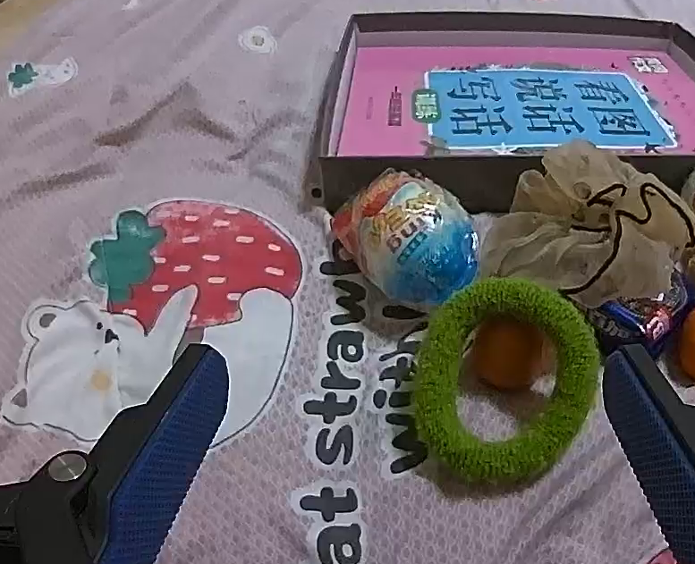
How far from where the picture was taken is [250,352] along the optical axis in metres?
0.25

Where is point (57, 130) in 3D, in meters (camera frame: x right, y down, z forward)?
(-0.228, -0.107, 0.374)

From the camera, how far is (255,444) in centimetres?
21.9

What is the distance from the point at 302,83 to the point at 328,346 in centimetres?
23.8

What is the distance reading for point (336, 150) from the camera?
1.071ft

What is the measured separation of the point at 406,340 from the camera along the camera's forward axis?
0.806 feet

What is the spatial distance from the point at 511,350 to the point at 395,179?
94 millimetres

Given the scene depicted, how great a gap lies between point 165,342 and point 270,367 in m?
0.05

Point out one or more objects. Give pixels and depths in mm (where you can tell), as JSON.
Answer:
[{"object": "bed", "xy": [216, 91], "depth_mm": 396}, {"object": "pink book", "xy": [394, 100], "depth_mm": 379}, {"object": "green ring", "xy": [506, 382]}]

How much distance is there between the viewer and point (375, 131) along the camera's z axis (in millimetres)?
350

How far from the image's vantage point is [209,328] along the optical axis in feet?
0.83

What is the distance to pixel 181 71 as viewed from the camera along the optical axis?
418 millimetres

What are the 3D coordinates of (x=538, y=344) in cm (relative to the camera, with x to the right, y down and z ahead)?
(7.6, 2.7, 21.4)

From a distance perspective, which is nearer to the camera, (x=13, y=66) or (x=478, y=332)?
(x=478, y=332)

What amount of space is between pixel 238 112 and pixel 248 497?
0.900 ft

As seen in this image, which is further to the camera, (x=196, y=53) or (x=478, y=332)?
(x=196, y=53)

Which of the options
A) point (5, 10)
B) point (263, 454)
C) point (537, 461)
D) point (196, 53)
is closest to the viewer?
point (537, 461)

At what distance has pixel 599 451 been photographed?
0.20 meters
